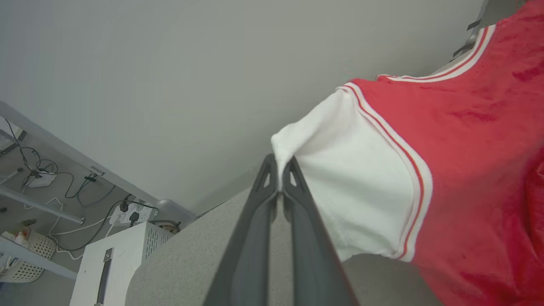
Q1. Pixel (x=73, y=201) to pixel (x=136, y=142), how far? Report lengths in m.
A1. 1.133 m

Q2. Are the camera and pixel (x=474, y=21) separated by more than 0.4 m? (yes/no)
A2. Yes

Q3. Compute the depth difference, pixel (x=73, y=201) minus pixel (x=136, y=261). Report lengths in m.
A3. 0.531 m

Q4. Between pixel (x=154, y=19) and pixel (x=136, y=142), which is at greater depth?
A4. Pixel (x=136, y=142)

Q5. Is pixel (x=121, y=228) nearer to the camera than pixel (x=302, y=59), or the other way round?
A5. Pixel (x=302, y=59)

